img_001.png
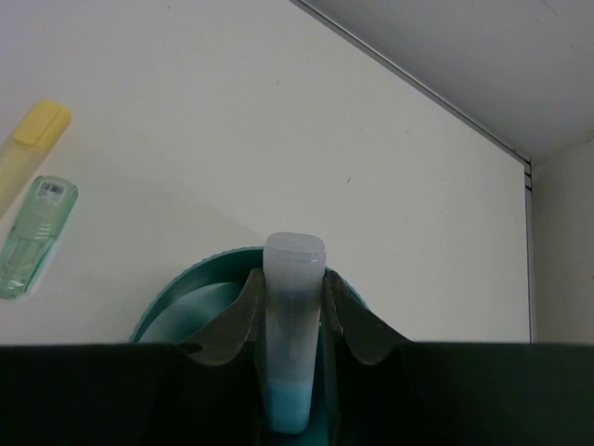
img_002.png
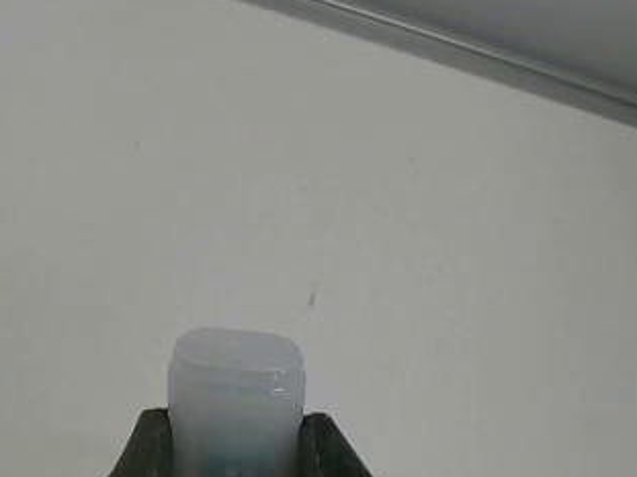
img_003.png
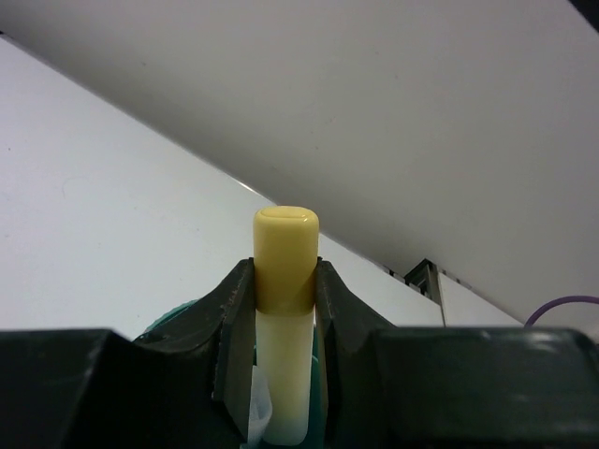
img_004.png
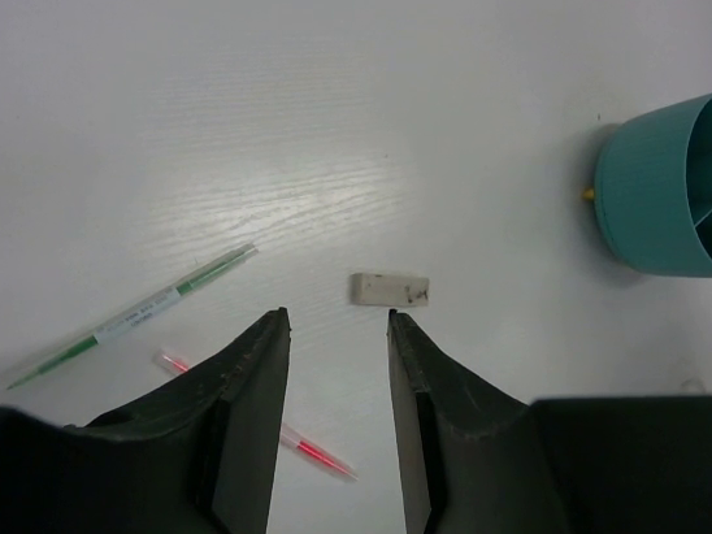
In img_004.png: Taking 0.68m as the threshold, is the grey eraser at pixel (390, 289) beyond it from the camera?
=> No
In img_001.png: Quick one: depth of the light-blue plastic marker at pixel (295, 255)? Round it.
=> Roughly 0.14m
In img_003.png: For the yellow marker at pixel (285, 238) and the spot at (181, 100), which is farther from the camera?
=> The spot at (181, 100)
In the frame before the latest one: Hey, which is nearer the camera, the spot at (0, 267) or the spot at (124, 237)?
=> The spot at (0, 267)
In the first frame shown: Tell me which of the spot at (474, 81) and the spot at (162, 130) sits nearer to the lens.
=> The spot at (162, 130)
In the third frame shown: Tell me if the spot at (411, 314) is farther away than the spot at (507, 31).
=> Yes
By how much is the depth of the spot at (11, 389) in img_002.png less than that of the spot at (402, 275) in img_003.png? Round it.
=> 0.22m
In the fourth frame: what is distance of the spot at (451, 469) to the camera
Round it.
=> Roughly 0.05m
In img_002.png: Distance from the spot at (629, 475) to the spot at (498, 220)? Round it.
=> Roughly 0.17m
